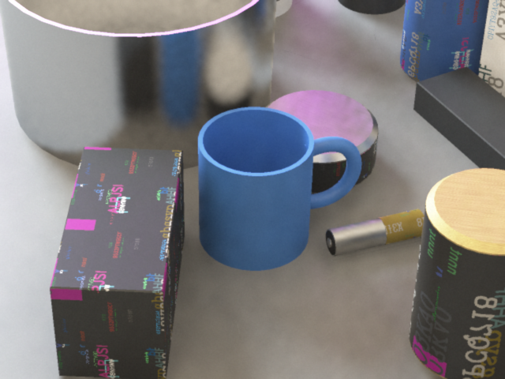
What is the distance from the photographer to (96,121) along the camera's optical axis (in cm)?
88.6

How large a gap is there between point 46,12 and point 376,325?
384mm

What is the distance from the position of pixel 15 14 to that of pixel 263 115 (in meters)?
0.182

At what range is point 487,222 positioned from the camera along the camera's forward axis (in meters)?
0.705

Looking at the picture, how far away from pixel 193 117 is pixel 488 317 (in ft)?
0.888

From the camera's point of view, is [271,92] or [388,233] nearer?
[388,233]

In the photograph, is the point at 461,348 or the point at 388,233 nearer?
the point at 461,348

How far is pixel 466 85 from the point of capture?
0.960m

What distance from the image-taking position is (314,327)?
79.6 cm

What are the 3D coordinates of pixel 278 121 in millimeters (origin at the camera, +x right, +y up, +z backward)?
(17, 44, -843)

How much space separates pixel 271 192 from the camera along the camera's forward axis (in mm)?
796

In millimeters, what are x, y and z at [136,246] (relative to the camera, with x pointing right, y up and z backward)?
(-66, -33, -743)

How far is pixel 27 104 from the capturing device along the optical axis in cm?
92.0

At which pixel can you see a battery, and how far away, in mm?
[375,232], 843 mm

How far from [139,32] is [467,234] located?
0.438 m

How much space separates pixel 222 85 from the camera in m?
0.890

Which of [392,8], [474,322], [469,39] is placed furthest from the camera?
[392,8]

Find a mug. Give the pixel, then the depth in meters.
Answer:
[267,202], 0.801 meters

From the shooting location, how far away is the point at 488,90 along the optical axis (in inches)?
37.62
